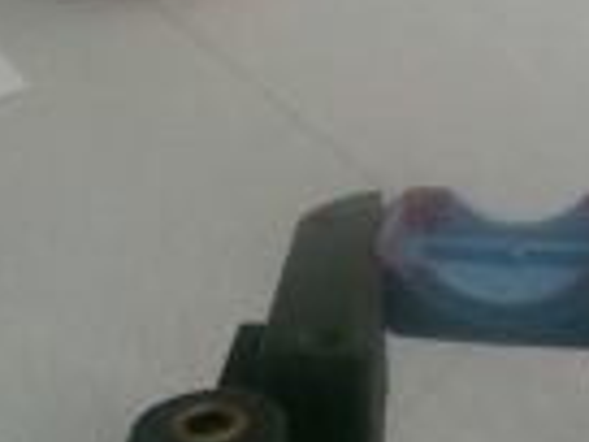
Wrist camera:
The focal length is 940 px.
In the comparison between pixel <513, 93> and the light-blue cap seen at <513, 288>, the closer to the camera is the light-blue cap seen at <513, 288>.
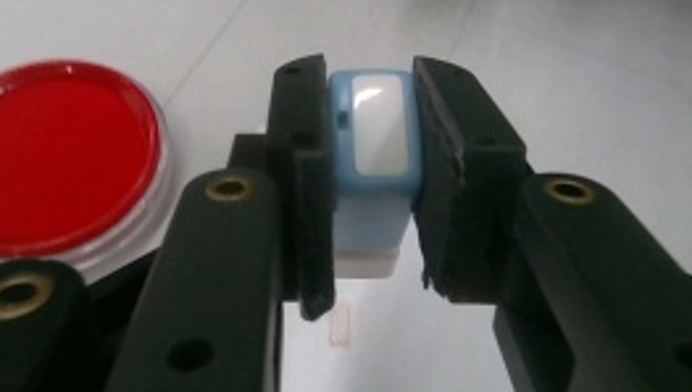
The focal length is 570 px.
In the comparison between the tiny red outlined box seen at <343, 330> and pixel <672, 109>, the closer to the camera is the tiny red outlined box seen at <343, 330>.
